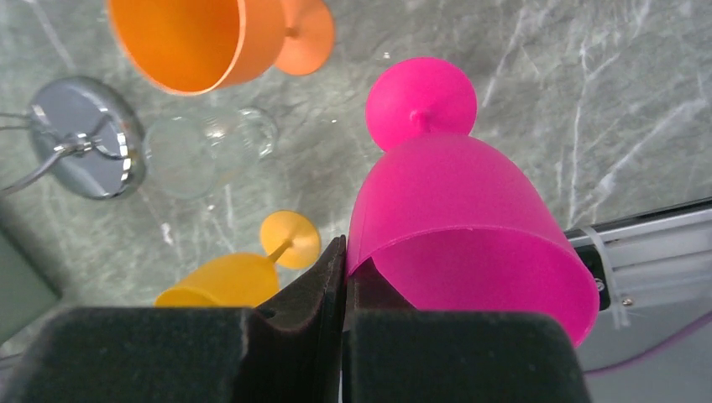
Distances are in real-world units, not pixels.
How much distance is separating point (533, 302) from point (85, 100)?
0.479 meters

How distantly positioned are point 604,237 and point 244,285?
0.328 m

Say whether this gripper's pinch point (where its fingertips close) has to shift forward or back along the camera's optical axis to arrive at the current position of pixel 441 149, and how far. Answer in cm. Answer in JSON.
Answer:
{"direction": "back", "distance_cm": 1.8}

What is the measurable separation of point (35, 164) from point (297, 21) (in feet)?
1.361

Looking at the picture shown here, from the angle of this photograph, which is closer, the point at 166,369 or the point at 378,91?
the point at 166,369

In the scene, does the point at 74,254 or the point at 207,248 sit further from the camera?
the point at 74,254

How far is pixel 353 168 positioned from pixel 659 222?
0.287 metres

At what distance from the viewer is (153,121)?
0.412 m

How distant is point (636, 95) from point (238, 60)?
31.1cm

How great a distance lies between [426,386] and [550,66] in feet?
1.115

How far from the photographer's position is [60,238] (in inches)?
20.29

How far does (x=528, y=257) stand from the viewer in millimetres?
145

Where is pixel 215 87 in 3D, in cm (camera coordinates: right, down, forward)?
(-8.1, -6.1, 19.9)

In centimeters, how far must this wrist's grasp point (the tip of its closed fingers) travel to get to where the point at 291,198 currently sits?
26.7

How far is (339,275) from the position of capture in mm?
102

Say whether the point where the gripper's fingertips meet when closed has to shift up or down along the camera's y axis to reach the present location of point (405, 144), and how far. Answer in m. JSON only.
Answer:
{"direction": "up", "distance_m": 0.040}

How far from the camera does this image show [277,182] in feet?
1.320

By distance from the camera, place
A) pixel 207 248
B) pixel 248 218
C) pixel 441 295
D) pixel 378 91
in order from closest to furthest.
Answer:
pixel 441 295, pixel 378 91, pixel 248 218, pixel 207 248

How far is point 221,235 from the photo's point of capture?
0.446 metres

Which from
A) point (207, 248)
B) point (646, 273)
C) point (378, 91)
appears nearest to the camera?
point (378, 91)

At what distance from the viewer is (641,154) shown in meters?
0.312

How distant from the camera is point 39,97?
411mm

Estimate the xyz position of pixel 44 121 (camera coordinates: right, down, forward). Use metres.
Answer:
(-0.370, -0.091, 0.420)

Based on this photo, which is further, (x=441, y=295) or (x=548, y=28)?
(x=548, y=28)

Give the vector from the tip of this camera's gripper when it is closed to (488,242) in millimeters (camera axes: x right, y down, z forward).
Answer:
(61, 0, 11)

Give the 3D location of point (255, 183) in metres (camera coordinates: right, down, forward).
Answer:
(-0.120, -0.018, 0.409)

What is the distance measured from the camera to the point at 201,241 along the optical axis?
0.457 meters
